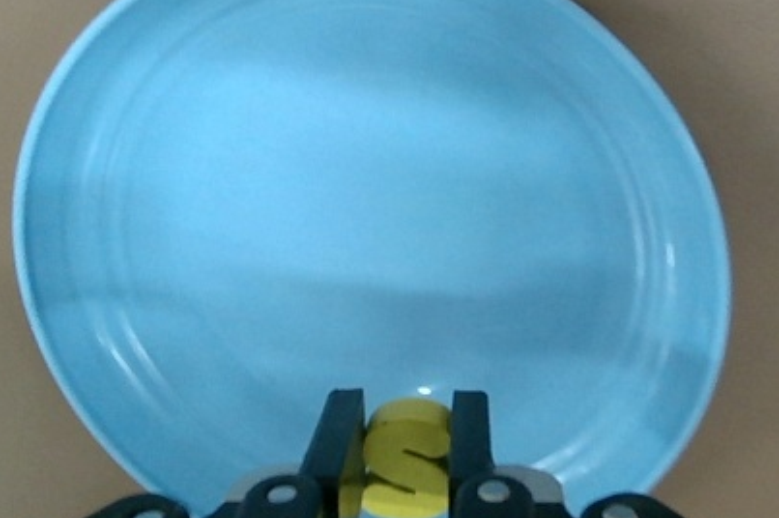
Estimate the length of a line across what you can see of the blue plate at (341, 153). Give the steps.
Physical size ~ 18.9 cm
Edge pixels: (14, 220), (719, 216)
Size in pixels = sqrt((719 - 14)**2 + (220 - 216)**2) = 705 px
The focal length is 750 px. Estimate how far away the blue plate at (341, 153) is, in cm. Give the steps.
Distance from the camera = focal length * physical size / size in pixels = 750 * 18.9 / 705 = 20.1 cm
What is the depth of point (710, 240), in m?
0.189
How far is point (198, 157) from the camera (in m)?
0.215
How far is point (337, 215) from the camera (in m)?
0.218
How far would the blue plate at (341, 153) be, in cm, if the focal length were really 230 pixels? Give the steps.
Distance from the camera = focal length * physical size / size in pixels = 230 * 18.9 / 705 = 6.2 cm
